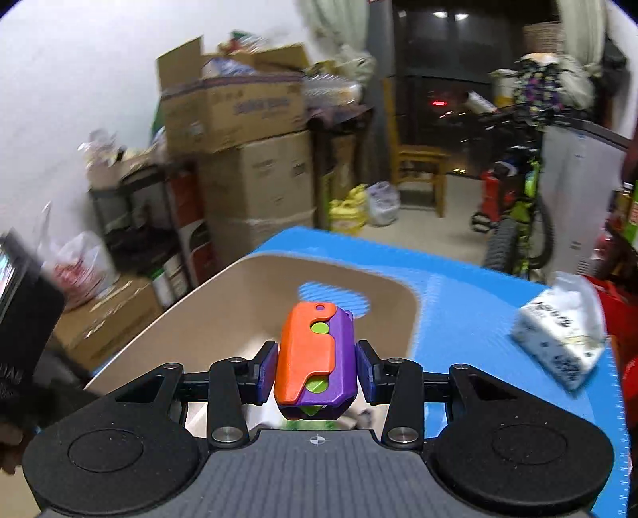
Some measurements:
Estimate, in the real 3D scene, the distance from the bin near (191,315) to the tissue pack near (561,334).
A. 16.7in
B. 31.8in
A
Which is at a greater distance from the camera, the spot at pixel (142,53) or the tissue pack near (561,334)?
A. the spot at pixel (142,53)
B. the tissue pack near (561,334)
A
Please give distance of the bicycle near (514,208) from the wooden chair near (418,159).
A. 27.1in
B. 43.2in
B
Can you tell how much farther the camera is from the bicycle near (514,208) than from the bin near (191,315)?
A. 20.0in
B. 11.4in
A
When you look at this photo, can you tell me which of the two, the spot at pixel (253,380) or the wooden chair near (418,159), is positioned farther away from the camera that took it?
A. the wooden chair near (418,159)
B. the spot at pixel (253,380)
A
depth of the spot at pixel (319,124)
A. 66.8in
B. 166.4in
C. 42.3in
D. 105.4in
C
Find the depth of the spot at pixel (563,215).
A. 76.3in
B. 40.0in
B
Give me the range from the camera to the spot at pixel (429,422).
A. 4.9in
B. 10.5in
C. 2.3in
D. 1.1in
B
